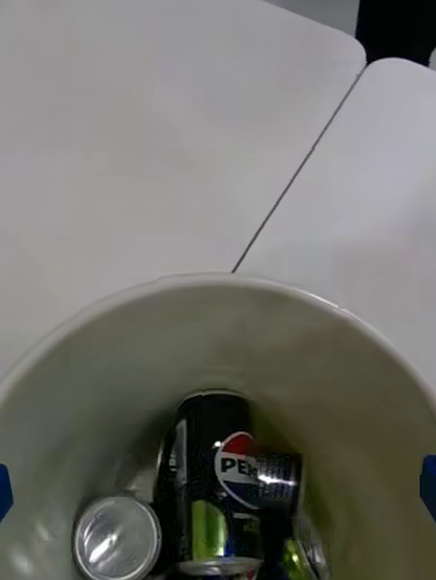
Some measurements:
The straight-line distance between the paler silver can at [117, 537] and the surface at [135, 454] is 6.7 cm.
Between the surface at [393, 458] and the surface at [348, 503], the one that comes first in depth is the surface at [393, 458].
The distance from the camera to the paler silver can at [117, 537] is 29.0 cm.
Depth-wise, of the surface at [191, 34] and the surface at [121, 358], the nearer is the surface at [121, 358].
